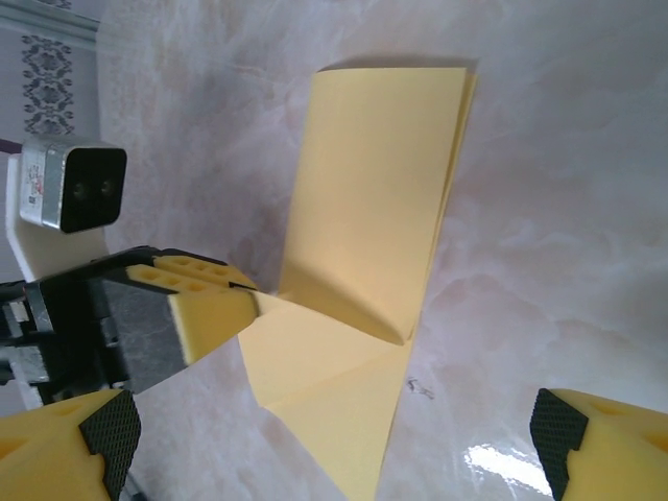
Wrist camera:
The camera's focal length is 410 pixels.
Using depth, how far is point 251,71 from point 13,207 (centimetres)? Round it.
16 cm

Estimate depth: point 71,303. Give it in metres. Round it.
0.19 m

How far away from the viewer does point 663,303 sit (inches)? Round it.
4 in

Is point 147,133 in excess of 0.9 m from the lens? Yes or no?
No

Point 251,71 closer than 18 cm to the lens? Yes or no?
No

